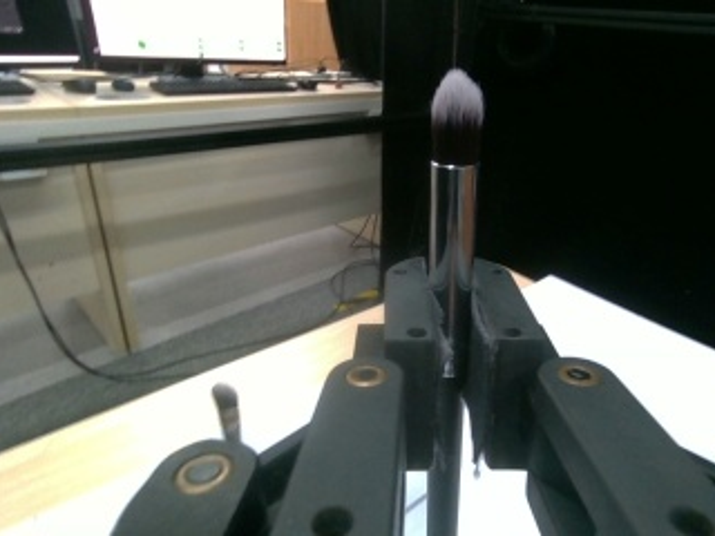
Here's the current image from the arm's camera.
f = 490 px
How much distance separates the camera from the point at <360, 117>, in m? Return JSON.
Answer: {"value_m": 1.28}
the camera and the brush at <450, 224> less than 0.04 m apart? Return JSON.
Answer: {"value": false}
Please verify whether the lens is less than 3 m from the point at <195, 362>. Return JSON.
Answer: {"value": true}
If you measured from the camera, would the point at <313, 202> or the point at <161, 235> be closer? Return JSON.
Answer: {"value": "point at <161, 235>"}
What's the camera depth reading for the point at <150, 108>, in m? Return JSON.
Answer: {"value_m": 1.26}
